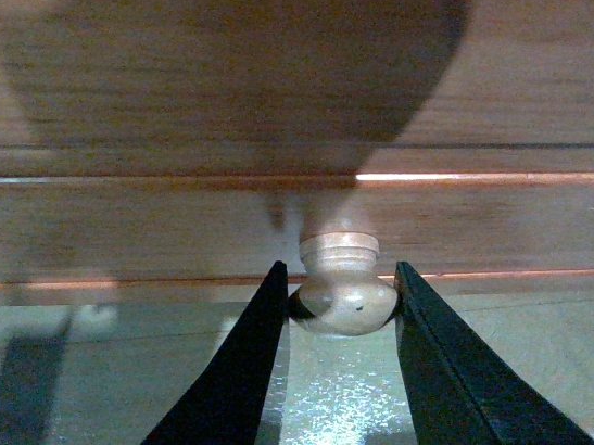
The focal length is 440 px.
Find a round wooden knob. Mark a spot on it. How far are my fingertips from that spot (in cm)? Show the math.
Where the fingertips would meet: at (337, 282), depth ~ 10.2 cm
Round wooden knob: at (344, 299), depth ~ 8.4 cm
Ahead = object depth - fingertip depth = 8.4 - 10.2 = -1.8 cm
Right of the fingertips ~ 0.0 cm
Down from the fingertips ~ 0.0 cm
Distance = sqrt(ahead**2 + right**2 + down**2) = sqrt((-1.8)**2 + 0.0**2 + 0.0**2) = 1.8 cm
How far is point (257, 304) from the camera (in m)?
0.078
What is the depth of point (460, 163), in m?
0.072
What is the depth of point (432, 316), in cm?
7.8
